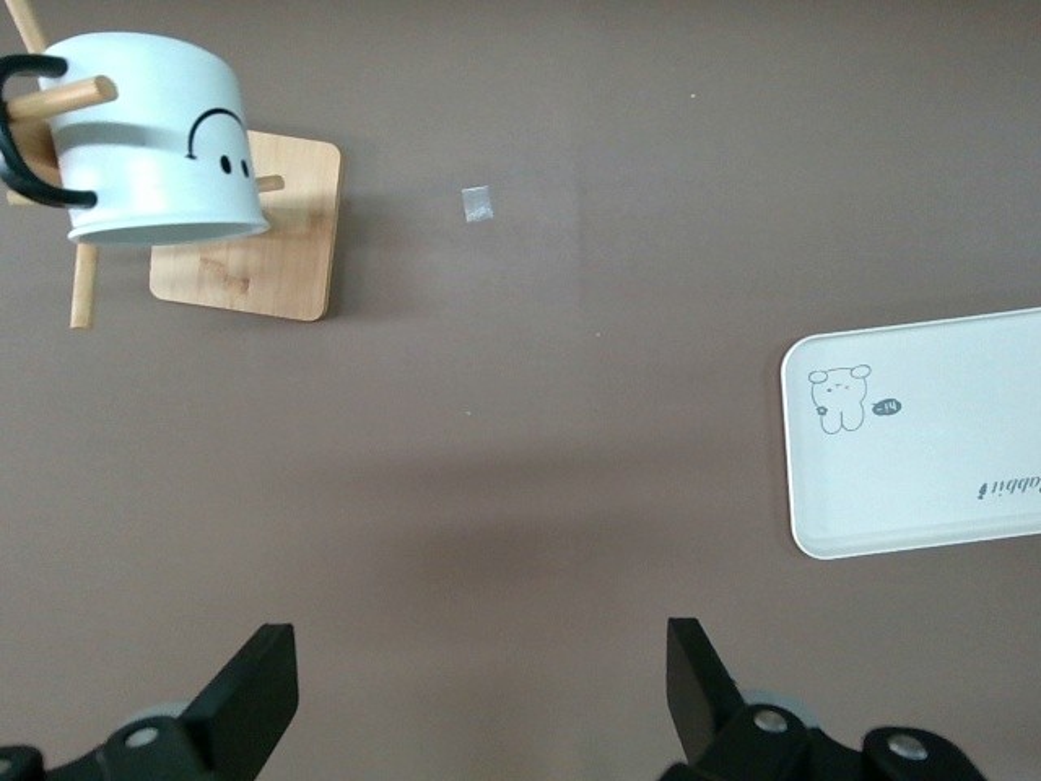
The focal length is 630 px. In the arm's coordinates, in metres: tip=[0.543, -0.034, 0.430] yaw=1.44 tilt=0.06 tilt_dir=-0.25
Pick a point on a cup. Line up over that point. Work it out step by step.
Cup: at (153, 161)
Spot straight below the gripper: (518, 397)
Error right in the picture ≈ -0.162 m
Error up in the picture ≈ 0.154 m
Picture right, in the arm's axes = (cos(yaw), sin(yaw)) = (cos(1.44), sin(1.44)) = (0.130, 0.991)
Picture up, in the arm's axes = (-sin(yaw), cos(yaw)) = (-0.991, 0.130)
Move = error right × picture right + error up × picture up = -0.162 × (0.130, 0.991) + 0.154 × (-0.991, 0.130) = (-0.174, -0.141) m
Goal = tip + move = (0.543, -0.034) + (-0.174, -0.141) = (0.369, -0.175) m
Distance to move = √((-0.174)² + (-0.141)²) = 0.224 m
Lined up before the move (within 0.02 m)? 0.224 ≥ 0.02, so no
